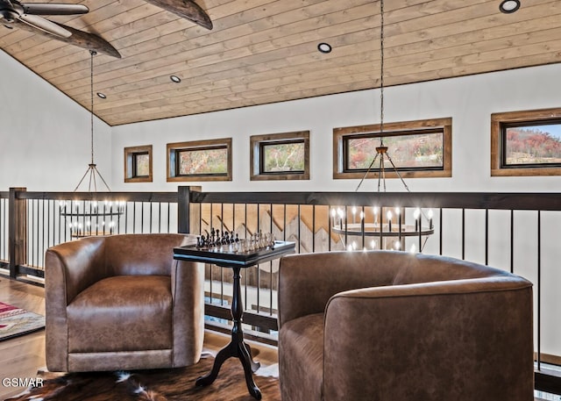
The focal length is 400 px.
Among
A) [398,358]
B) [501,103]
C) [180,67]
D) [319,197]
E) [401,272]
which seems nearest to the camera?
[398,358]

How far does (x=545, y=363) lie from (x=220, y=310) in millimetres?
3190

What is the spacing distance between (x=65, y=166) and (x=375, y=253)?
6235mm

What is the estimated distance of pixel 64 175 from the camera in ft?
22.0

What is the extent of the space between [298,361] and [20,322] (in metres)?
2.82

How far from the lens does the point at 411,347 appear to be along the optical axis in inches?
49.2

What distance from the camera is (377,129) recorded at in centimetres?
478

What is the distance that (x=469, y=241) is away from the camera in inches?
167

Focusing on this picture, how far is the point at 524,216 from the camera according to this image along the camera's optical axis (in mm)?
3947

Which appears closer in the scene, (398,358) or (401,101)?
(398,358)

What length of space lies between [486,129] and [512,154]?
1.21ft

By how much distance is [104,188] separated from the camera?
7.34 meters

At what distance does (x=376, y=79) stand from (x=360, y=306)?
384 cm

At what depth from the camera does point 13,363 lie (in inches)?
100

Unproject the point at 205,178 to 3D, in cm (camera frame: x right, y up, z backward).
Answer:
(-118, 35, -636)

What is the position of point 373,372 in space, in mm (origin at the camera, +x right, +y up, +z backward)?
(291, -536, -1255)

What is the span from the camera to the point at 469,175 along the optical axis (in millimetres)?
4223

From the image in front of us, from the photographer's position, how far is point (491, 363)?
1.27 m

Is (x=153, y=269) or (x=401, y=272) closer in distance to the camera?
(x=401, y=272)

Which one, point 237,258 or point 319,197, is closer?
point 237,258

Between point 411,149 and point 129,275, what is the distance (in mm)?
3450

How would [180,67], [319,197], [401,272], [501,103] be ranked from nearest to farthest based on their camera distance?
[401,272] < [319,197] < [501,103] < [180,67]

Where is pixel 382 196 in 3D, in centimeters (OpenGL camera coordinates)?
(62, 2, -246)
